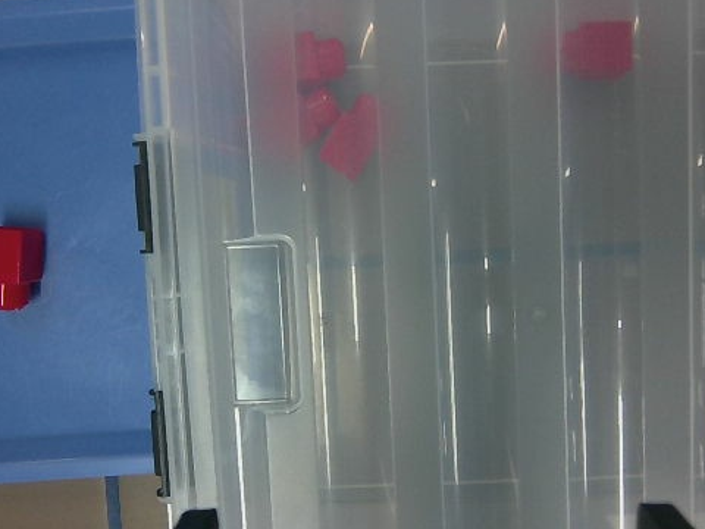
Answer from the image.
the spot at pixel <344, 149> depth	0.452 m.
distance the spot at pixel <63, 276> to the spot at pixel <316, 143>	0.202 m.
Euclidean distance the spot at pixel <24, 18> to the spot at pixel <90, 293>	0.184 m.
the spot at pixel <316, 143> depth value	0.443 m.
